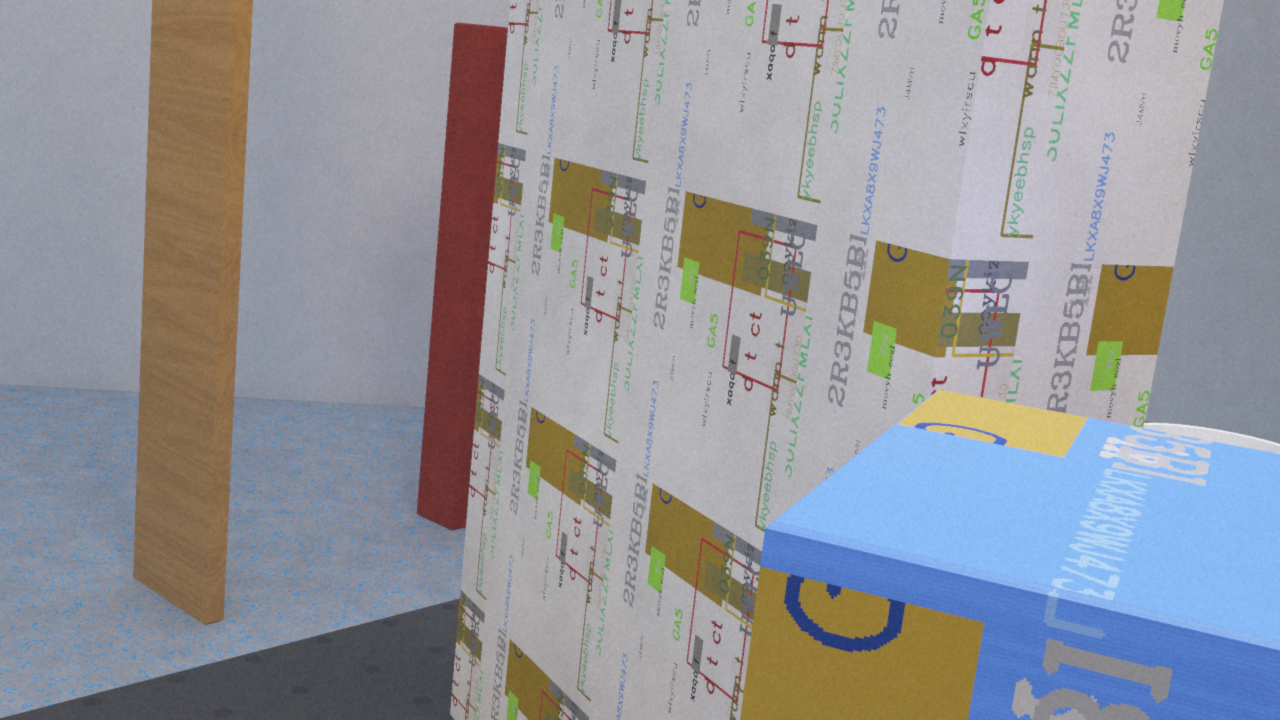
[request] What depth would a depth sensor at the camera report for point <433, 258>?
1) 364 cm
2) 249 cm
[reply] 1
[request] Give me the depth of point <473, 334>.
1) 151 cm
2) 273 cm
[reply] 2
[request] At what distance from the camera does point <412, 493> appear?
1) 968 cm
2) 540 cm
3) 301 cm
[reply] 3
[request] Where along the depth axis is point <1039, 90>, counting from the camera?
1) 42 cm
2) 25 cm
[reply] 2
